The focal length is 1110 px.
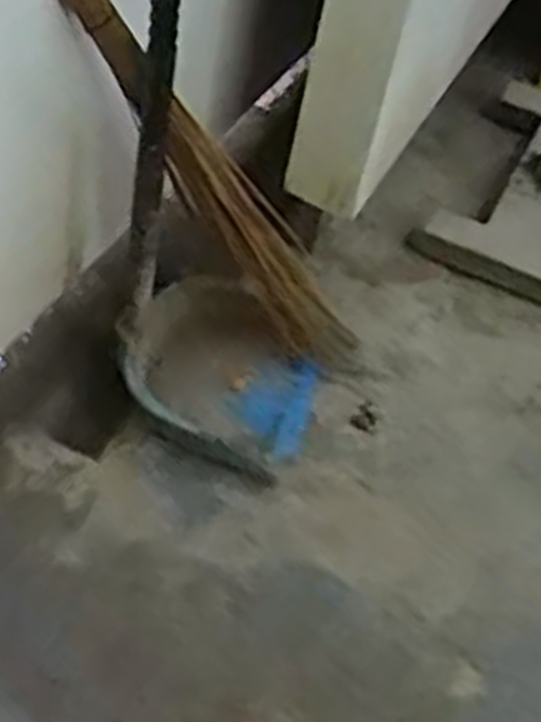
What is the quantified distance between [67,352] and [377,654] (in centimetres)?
46.8

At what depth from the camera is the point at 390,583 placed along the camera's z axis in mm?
1215

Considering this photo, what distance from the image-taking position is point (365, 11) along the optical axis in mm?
1270

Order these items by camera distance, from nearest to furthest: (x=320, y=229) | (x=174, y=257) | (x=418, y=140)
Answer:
1. (x=174, y=257)
2. (x=320, y=229)
3. (x=418, y=140)

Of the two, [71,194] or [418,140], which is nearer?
[71,194]

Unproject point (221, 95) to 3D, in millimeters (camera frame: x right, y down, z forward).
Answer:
(-65, -355, 1457)

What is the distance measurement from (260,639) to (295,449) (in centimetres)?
22.6

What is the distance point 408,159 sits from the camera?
5.624 feet

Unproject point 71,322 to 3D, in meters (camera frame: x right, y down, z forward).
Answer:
(-0.232, -0.045, 1.288)

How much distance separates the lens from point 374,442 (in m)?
1.31

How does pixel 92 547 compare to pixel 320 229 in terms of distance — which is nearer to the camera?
pixel 92 547

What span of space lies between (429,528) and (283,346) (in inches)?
10.73

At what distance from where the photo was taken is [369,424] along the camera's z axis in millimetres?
1337

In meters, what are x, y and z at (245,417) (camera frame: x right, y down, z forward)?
(-0.030, 0.064, 1.303)

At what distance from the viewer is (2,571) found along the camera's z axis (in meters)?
1.17

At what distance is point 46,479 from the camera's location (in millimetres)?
1224

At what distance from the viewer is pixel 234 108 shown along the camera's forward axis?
1450mm

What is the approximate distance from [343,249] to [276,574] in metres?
0.58

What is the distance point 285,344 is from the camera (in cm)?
136.1

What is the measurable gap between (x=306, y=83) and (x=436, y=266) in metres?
0.33

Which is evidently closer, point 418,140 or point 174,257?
point 174,257

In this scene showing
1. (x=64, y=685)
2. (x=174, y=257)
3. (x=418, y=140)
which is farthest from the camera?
(x=418, y=140)

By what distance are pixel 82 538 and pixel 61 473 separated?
77 millimetres
